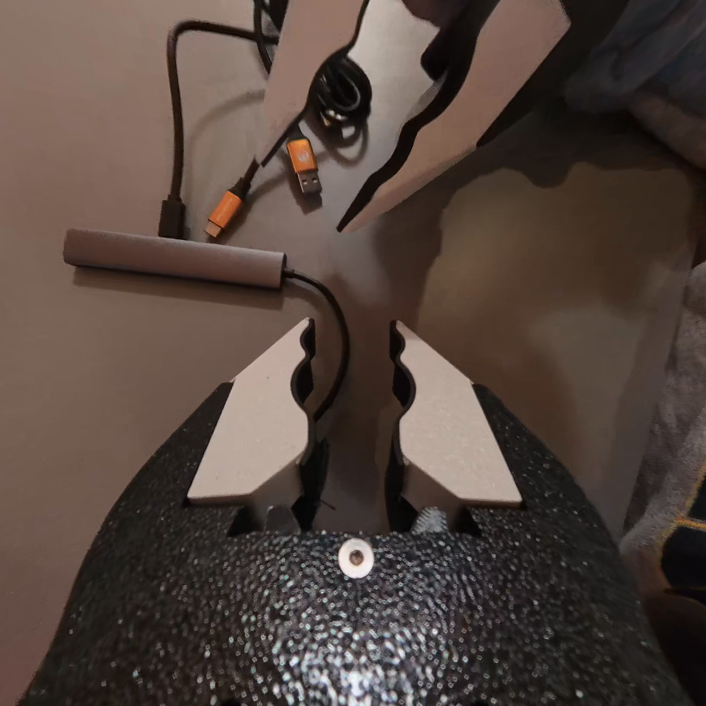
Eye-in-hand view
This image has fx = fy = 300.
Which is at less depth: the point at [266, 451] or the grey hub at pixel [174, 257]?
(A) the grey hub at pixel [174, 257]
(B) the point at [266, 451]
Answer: (B) the point at [266, 451]
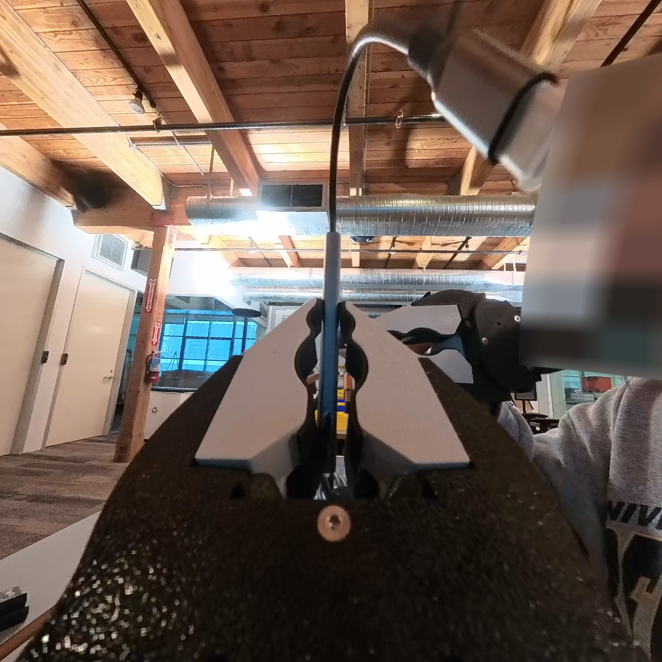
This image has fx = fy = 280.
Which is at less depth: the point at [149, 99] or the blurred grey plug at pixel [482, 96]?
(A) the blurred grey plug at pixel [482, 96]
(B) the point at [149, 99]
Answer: (A) the blurred grey plug at pixel [482, 96]
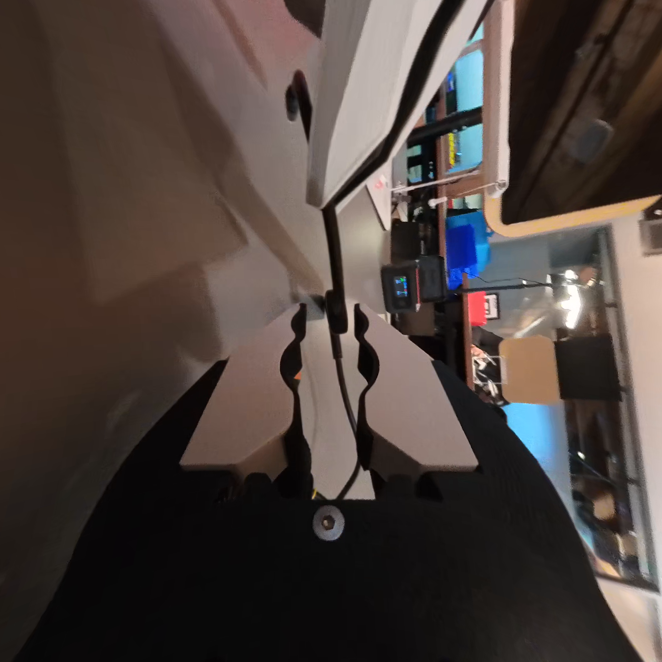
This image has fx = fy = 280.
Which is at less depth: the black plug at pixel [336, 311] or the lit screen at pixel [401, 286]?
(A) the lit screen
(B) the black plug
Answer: (B) the black plug
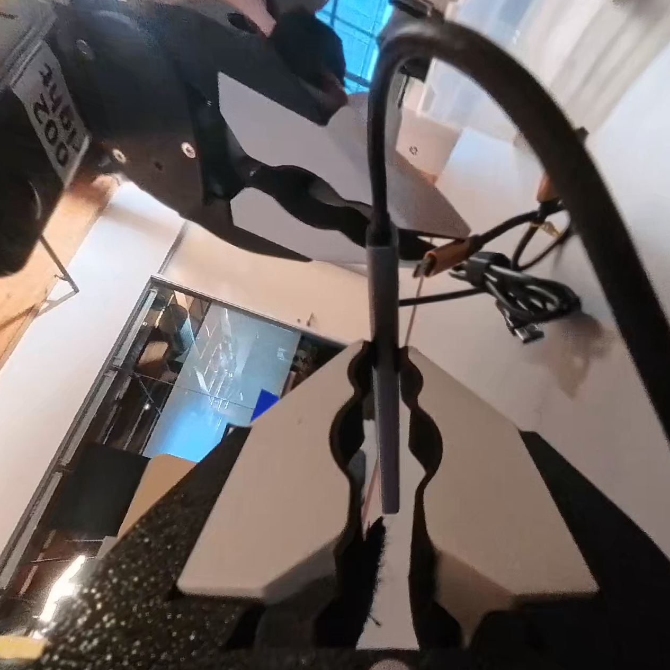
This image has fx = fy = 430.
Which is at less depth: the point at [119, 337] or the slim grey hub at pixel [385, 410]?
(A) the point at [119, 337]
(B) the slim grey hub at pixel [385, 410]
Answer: (B) the slim grey hub at pixel [385, 410]
